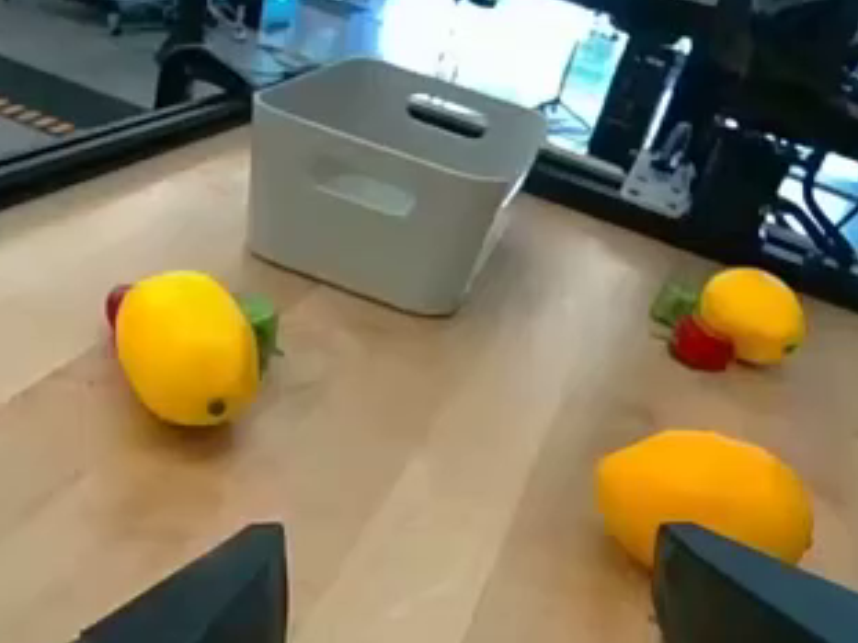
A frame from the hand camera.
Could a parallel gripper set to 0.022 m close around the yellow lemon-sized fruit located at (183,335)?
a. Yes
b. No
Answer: b
